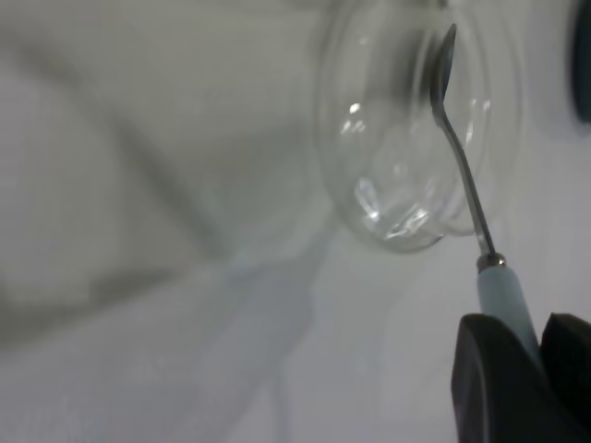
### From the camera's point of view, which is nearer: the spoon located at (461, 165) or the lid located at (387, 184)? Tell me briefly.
the lid

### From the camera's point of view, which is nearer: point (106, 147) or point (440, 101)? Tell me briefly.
point (106, 147)

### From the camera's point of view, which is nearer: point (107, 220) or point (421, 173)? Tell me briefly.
point (107, 220)

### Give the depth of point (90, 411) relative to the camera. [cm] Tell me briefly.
About 11.9cm.

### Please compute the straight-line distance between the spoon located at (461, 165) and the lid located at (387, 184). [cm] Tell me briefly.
About 5.3cm.

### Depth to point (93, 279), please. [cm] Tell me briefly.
Depth: 11.6cm.

